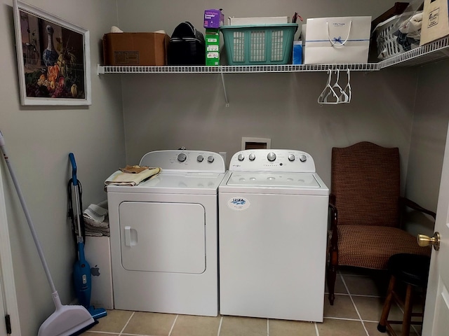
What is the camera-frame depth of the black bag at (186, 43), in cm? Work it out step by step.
Edges: (186, 21), (186, 65)
Physical span across the line of sight ≈ 31.8 cm
Span in pixels = 65 - 21 = 44 px
Focal length ≈ 350 px
Depth = focal length × physical span / span in pixels = 350 × 31.8 / 44 = 253.0 cm
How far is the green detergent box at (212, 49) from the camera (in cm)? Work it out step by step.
Edges: (212, 28), (212, 66)
Physical span across the line of sight ≈ 26.1 cm
Span in pixels = 66 - 28 = 38 px
Depth = focal length × physical span / span in pixels = 350 × 26.1 / 38 = 240.4 cm
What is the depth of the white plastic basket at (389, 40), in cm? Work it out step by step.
Edges: (385, 20), (392, 57)
Physical span across the line of sight ≈ 23.7 cm
Span in pixels = √((392 - 385)² + (57 - 20)²) = 38 px
Depth = focal length × physical span / span in pixels = 350 × 23.7 / 38 = 218.3 cm
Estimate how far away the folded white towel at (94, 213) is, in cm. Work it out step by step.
Edges: (85, 209), (104, 219)
Physical span across the line of sight ≈ 14.9 cm
Span in pixels = √((104 - 85)² + (219 - 209)²) = 21 px
Depth = focal length × physical span / span in pixels = 350 × 14.9 / 21 = 248.3 cm
